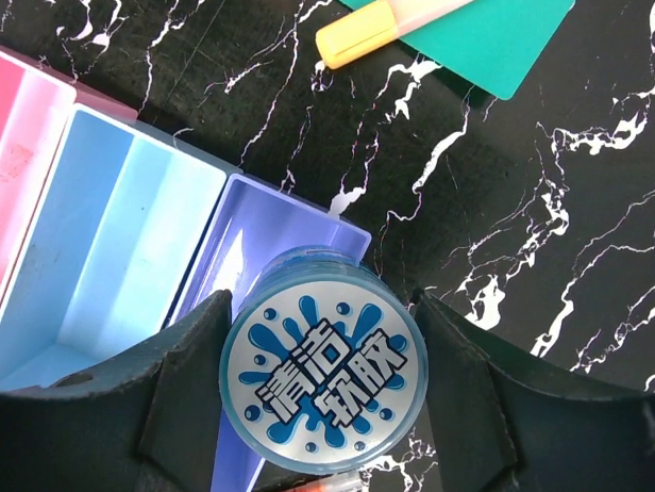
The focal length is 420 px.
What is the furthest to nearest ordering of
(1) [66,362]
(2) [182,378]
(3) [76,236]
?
(1) [66,362] > (3) [76,236] > (2) [182,378]

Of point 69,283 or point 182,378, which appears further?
point 69,283

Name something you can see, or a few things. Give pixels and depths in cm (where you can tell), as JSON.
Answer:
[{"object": "green mat", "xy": [499, 41], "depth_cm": 24.4}, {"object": "round blue-white patterned tin", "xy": [322, 372], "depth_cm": 12.4}, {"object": "purple tray", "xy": [254, 266]}, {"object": "orange marker", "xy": [386, 19], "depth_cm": 23.4}]

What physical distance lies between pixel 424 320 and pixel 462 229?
161 millimetres

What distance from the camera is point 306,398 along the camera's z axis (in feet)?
0.408

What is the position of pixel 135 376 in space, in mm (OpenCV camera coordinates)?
(-35, 24, 76)

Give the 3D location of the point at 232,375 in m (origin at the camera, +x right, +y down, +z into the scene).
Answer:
(-0.028, 0.038, 0.122)

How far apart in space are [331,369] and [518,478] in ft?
0.206

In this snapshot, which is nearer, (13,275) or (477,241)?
(13,275)

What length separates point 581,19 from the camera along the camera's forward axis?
0.258 meters

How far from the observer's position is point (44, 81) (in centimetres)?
24.7

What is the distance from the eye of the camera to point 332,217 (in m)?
0.208

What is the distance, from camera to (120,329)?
0.277 meters

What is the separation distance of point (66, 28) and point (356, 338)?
0.258 meters

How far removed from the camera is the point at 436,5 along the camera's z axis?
0.233m

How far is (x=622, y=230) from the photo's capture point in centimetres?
28.5

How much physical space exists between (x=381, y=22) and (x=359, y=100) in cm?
4.5

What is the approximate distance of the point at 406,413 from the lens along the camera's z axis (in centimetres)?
12.6
